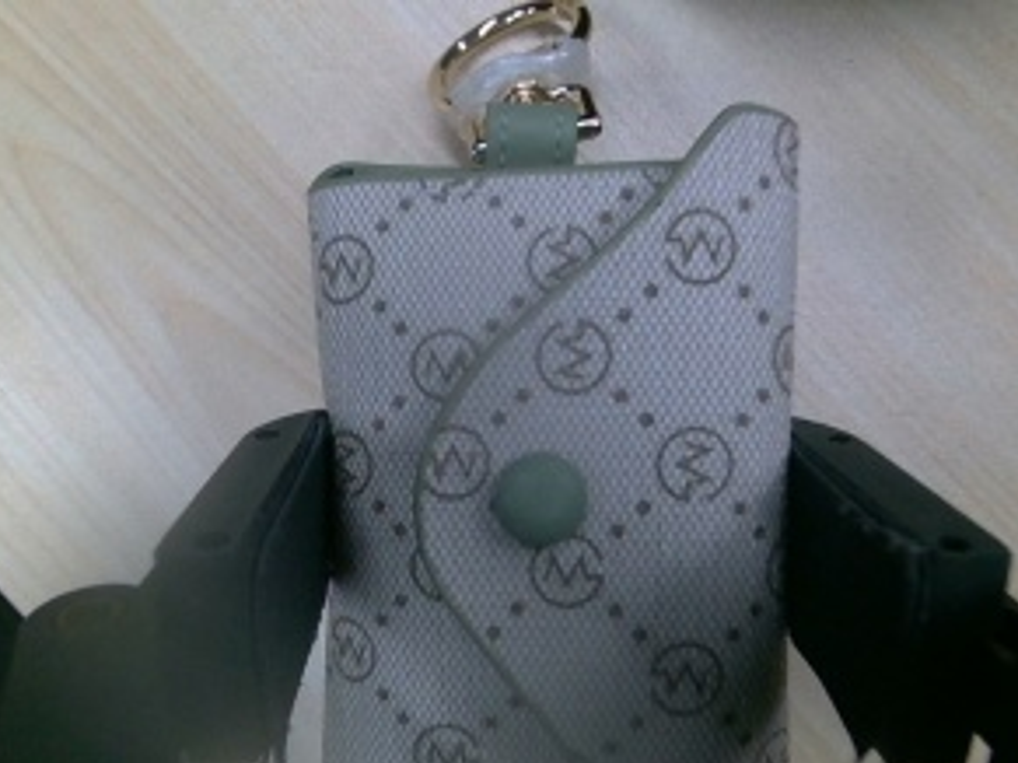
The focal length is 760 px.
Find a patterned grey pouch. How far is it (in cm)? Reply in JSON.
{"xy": [554, 302], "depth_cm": 8.1}
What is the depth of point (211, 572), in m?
0.067
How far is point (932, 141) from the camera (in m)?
0.130
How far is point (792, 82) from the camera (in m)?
0.131
